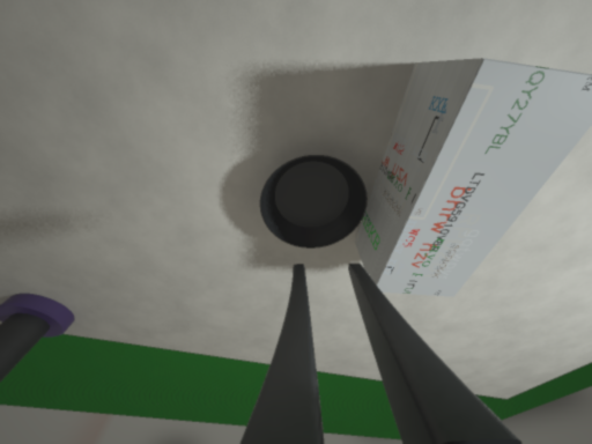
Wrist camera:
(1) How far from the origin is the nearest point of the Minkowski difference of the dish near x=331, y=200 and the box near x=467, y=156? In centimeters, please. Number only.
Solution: 1.1
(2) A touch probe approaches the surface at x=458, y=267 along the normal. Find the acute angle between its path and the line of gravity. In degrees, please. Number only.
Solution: 0
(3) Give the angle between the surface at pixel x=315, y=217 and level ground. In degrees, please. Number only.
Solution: 0
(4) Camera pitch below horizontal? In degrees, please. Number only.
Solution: 56
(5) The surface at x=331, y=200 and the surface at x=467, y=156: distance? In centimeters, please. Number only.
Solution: 12.7
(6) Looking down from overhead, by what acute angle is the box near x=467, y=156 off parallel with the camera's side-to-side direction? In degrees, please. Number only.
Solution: 84
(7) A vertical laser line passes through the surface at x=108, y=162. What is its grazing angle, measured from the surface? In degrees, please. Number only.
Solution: 90
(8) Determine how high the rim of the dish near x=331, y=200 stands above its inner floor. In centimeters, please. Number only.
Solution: 2.3
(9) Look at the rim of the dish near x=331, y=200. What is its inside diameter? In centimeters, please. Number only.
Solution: 10.6
